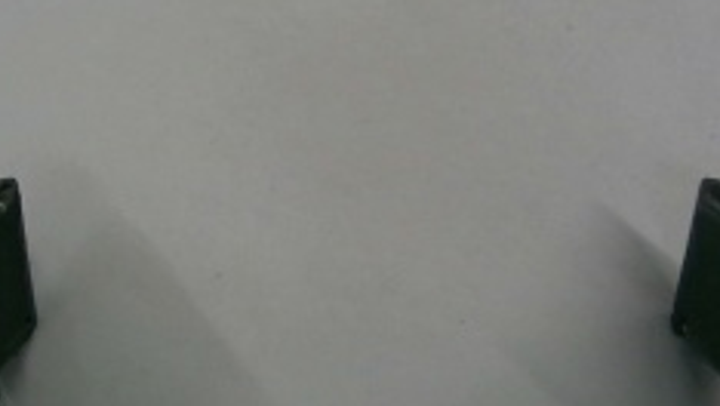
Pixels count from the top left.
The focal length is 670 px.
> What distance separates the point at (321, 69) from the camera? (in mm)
116
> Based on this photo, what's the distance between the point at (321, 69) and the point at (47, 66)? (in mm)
48
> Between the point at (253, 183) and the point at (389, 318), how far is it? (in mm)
30
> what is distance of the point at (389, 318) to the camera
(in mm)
101
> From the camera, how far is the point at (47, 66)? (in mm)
111
